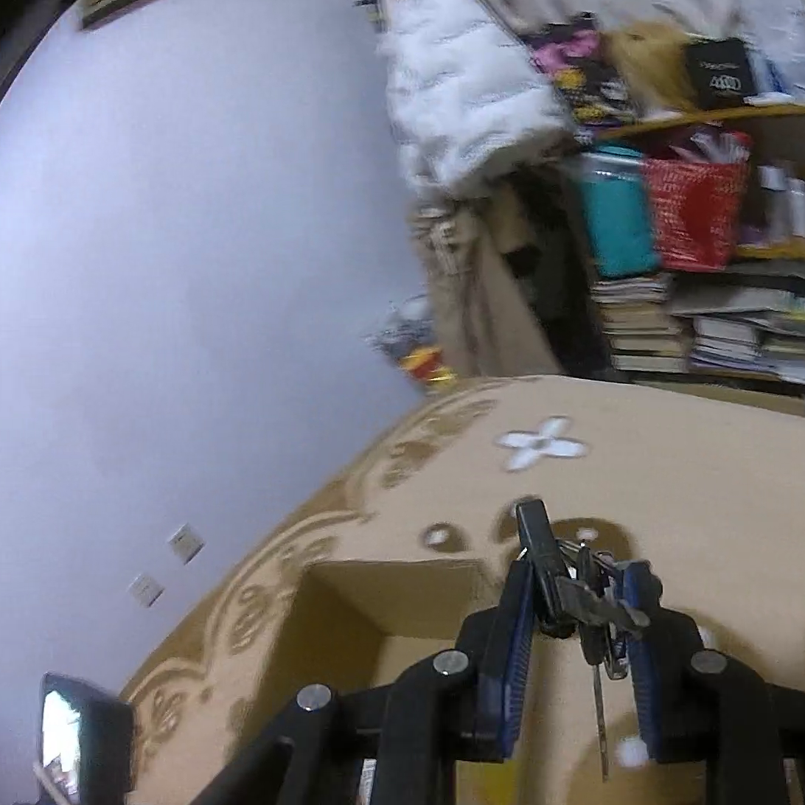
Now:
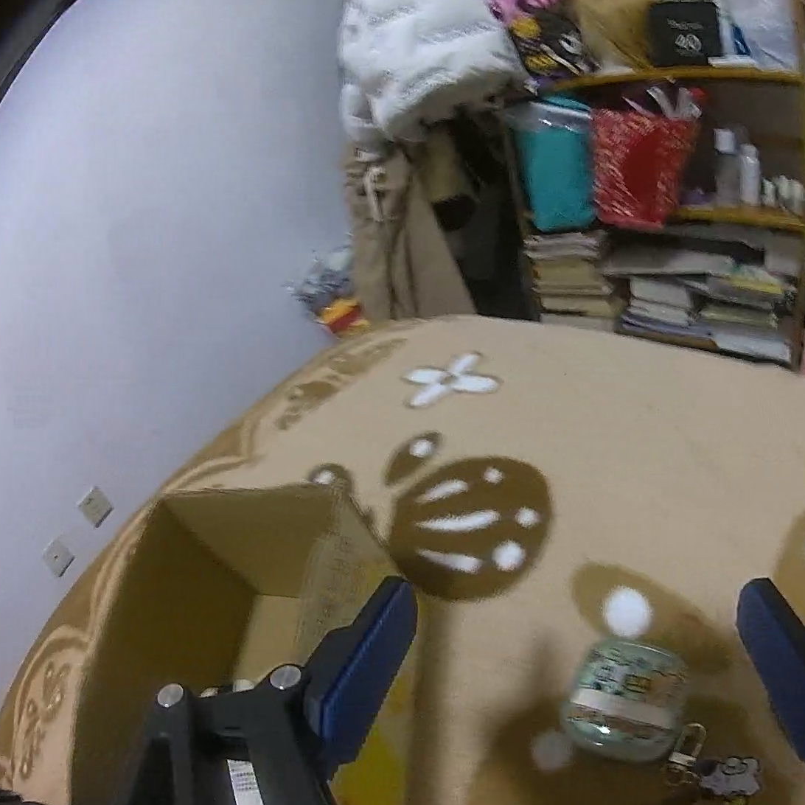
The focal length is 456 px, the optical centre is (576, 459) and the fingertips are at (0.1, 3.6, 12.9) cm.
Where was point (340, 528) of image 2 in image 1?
[479, 593]
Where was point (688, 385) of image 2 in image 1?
[747, 444]
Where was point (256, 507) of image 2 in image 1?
[400, 575]
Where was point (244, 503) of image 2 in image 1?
[389, 572]
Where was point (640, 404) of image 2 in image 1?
[706, 464]
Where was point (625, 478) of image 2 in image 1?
[694, 534]
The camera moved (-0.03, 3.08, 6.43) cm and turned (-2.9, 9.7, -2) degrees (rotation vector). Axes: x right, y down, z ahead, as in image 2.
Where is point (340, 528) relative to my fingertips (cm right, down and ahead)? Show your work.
In image 1: (479, 593)
Lens distortion: too large to triangulate
Depth ≈ 15.5 cm
Right of the camera ≈ -9.0 cm
Down from the camera ≈ 2.7 cm
Offset = (right, down, depth) - fingertips = (-9.0, 2.7, 15.5) - (0.1, 3.6, 12.9) = (-9.1, -0.9, 2.6) cm
Would the fingertips close on that exact spot? no
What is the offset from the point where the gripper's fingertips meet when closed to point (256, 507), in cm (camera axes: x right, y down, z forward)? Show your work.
In image 1: (400, 575)
Lens distortion: too large to triangulate
Depth ≈ 17.3 cm
Right of the camera ≈ -14.9 cm
Down from the camera ≈ 2.3 cm
Offset = (right, down, depth) - fingertips = (-14.9, 2.3, 17.3) - (0.1, 3.6, 12.9) = (-15.0, -1.3, 4.4) cm
Would the fingertips close on that exact spot? no
